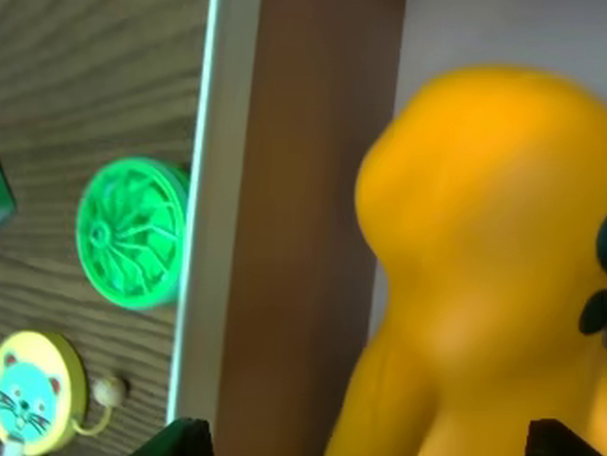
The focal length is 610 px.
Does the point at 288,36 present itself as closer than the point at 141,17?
Yes

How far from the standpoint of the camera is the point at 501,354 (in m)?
0.115

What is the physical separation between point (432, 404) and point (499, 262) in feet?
0.101

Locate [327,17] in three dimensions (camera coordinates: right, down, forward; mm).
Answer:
(6, -51, 146)

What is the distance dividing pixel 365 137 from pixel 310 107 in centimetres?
3.2

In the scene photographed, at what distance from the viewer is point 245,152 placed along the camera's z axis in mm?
123

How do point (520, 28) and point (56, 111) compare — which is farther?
point (56, 111)

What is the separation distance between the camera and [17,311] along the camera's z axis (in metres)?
0.278

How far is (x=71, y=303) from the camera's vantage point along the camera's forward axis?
10.29 inches

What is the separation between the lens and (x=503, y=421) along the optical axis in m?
0.117

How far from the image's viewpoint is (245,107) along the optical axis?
12.1 cm

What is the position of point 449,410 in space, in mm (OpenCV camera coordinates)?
(29, 36, 117)

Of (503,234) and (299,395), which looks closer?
(503,234)

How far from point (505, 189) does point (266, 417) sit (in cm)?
7.5

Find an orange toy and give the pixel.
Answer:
(503, 294)

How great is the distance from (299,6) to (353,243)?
0.066m

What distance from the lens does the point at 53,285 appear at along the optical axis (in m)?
0.267

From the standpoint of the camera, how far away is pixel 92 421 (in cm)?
25.6
